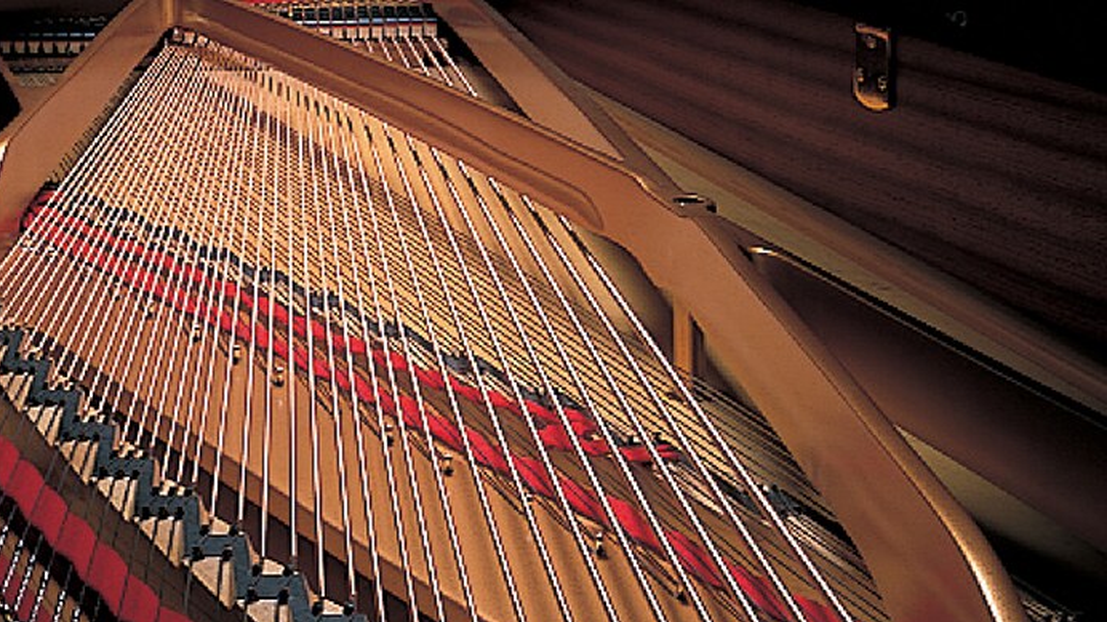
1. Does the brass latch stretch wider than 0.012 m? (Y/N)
Y
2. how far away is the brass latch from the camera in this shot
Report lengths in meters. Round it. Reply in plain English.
1.4 m.
